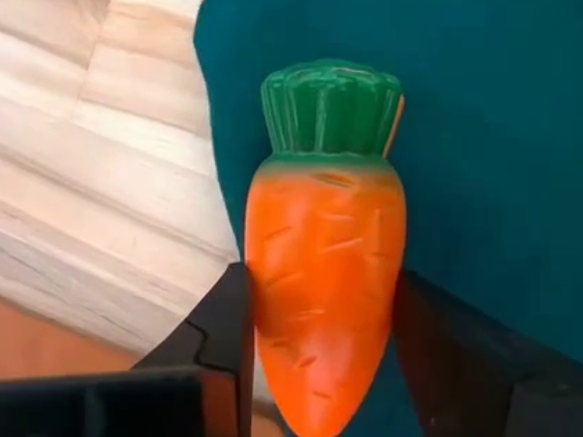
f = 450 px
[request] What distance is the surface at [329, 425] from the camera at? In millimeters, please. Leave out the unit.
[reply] 103
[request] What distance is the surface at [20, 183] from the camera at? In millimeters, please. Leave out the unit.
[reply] 157
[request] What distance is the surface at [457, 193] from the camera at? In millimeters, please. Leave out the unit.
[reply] 123
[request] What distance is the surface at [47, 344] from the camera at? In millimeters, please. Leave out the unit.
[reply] 153
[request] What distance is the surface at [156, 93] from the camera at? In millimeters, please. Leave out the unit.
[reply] 147
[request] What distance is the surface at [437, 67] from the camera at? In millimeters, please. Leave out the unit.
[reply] 123
